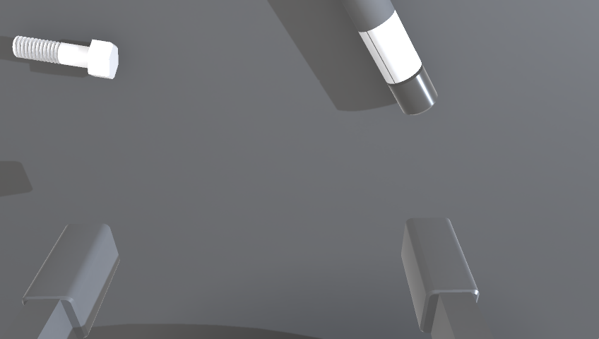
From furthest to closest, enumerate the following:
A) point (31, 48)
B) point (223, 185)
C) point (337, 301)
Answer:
1. point (337, 301)
2. point (223, 185)
3. point (31, 48)

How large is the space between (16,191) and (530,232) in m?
0.183

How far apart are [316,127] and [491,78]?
5.5cm

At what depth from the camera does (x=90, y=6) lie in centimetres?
13.0

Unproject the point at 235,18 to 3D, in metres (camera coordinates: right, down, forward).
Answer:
(-0.018, -0.042, 0.132)

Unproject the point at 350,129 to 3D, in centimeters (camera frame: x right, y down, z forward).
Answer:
(1.6, -1.3, 15.2)

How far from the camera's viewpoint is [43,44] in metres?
0.129

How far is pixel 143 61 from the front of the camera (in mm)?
138

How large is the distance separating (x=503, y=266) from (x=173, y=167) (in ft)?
0.427

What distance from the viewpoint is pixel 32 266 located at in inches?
7.16

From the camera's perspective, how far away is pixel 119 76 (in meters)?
0.141

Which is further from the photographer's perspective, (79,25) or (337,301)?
(337,301)

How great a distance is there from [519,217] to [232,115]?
109mm

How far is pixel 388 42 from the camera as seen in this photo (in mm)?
125

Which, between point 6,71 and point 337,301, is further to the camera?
point 337,301

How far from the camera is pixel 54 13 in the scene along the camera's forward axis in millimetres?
130

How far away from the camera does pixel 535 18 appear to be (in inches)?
5.26
